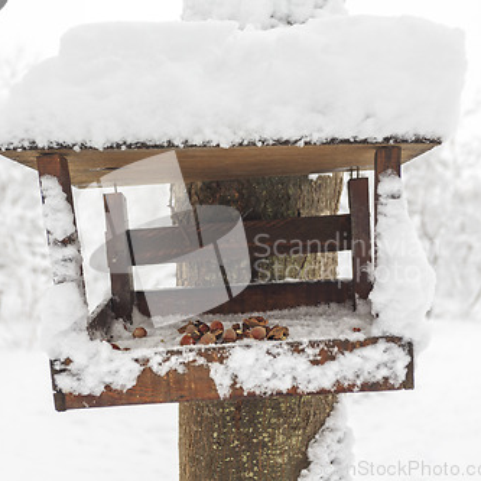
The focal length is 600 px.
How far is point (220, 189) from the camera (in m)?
0.921
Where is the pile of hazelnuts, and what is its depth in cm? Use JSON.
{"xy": [231, 332], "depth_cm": 67.9}
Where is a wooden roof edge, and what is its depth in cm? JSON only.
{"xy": [208, 145], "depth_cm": 58.1}
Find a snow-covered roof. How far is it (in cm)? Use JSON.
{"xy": [240, 85], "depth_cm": 58.2}
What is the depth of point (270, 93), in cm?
58.2
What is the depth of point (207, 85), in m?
0.581
